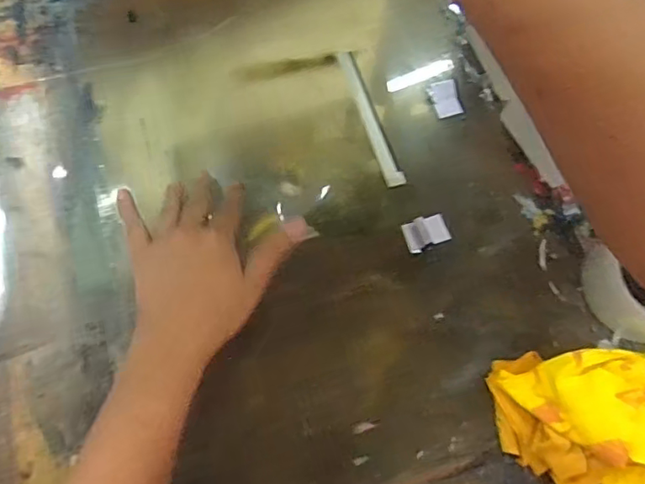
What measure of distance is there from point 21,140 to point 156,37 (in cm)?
17.5

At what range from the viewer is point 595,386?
1.462ft

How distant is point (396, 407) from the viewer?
57.4 centimetres

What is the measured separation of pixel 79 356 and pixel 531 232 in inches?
16.62

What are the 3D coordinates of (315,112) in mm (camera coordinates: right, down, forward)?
(-7, -136, 555)

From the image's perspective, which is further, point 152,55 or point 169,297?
point 152,55

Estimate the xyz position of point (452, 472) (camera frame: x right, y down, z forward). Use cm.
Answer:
(10.5, 18.4, 45.8)

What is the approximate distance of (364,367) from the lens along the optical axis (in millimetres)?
584

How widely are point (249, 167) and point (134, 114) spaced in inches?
5.10

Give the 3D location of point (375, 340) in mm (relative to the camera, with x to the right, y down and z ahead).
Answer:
(56, 101, 582)

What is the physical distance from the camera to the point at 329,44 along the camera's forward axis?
1.911 ft

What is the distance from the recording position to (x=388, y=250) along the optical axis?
567 millimetres

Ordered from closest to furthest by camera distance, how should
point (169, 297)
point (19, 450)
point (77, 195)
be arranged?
point (169, 297), point (19, 450), point (77, 195)

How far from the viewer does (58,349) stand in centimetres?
47.4

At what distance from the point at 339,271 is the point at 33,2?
1.498 feet

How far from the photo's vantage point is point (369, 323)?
58.4 cm

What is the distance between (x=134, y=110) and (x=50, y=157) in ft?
0.303

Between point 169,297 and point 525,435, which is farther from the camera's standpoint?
point 525,435

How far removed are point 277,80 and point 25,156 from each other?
259 millimetres

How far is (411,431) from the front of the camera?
0.566 metres

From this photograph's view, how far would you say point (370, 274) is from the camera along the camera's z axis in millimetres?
578

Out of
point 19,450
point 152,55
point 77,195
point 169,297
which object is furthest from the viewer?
point 152,55

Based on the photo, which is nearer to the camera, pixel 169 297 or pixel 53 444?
pixel 169 297
